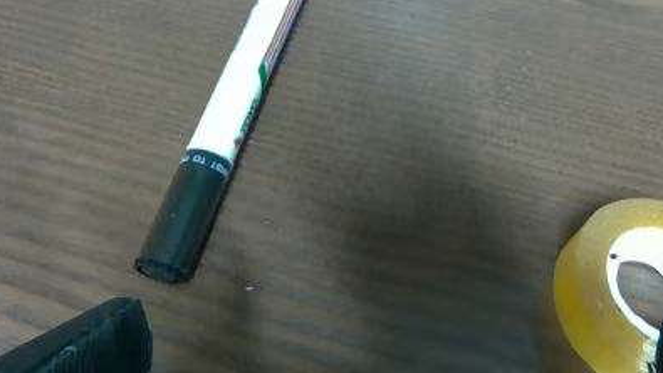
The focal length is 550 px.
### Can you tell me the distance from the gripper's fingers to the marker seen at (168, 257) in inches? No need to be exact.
The marker seen at (168, 257) is 3in away.

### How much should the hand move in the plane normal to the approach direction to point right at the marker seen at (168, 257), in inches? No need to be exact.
The gripper should go 3in left and 1in down.

